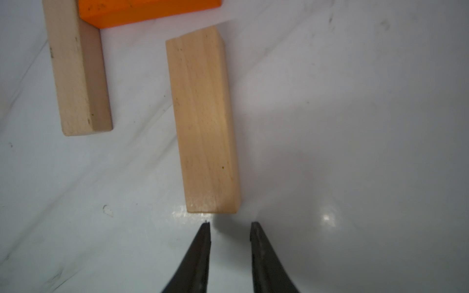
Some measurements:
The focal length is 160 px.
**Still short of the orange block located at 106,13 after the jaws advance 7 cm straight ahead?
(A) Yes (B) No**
B

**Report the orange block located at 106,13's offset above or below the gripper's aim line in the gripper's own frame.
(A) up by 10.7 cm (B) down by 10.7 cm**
A

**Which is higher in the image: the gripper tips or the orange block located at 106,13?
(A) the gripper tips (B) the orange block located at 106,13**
B

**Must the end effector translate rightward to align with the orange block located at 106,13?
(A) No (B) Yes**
A

